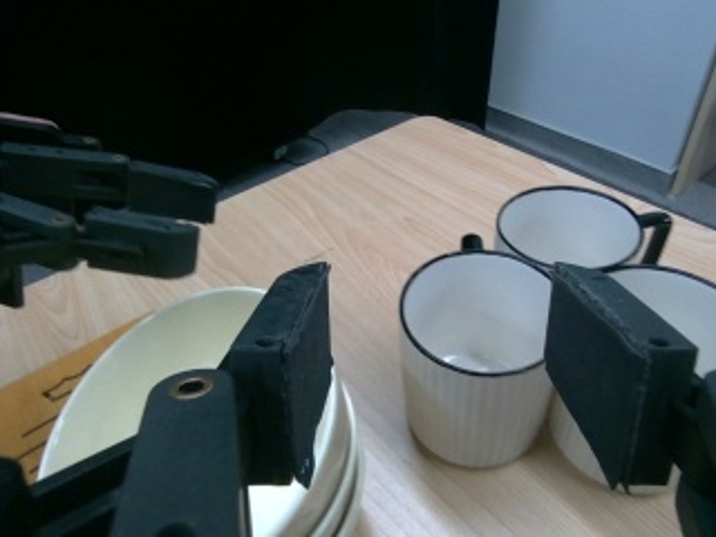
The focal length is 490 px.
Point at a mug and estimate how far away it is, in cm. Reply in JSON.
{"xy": [475, 296], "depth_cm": 28.9}
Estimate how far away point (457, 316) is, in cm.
29.7
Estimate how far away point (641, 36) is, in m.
1.344
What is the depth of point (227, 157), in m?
1.428
